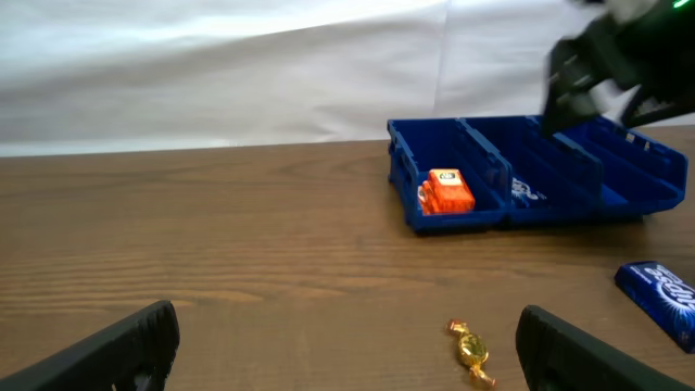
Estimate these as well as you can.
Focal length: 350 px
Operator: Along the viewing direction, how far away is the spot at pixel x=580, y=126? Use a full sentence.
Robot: From the viewpoint of this photo, the spot at pixel x=580, y=126 is 48.9 centimeters away.
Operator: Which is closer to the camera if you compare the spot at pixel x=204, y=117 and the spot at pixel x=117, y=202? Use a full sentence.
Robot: For the spot at pixel x=204, y=117 versus the spot at pixel x=117, y=202, closer to the camera is the spot at pixel x=117, y=202.
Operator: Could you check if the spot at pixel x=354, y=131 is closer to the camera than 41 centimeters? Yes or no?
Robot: no
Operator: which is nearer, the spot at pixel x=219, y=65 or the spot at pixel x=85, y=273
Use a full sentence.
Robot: For the spot at pixel x=219, y=65 versus the spot at pixel x=85, y=273, closer to the camera is the spot at pixel x=85, y=273.
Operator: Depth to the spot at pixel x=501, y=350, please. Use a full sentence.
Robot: Seen from the camera, the spot at pixel x=501, y=350 lies at a depth of 27.0 centimeters.
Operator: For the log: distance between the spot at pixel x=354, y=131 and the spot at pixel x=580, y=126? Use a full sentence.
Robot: As the crow flies, the spot at pixel x=354, y=131 to the spot at pixel x=580, y=126 is 33.1 centimeters.
